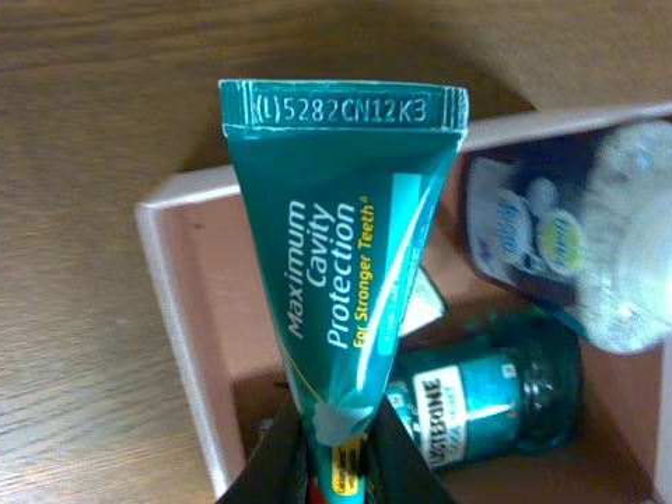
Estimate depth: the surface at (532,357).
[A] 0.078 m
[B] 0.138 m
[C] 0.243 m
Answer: C
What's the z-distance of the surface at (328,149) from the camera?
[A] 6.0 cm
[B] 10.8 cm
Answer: A
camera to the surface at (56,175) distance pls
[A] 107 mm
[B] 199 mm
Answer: B
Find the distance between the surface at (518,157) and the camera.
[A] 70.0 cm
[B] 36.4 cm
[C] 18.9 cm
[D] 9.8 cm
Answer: C
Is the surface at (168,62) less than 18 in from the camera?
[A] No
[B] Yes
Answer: B
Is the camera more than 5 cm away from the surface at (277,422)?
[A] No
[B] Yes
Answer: B
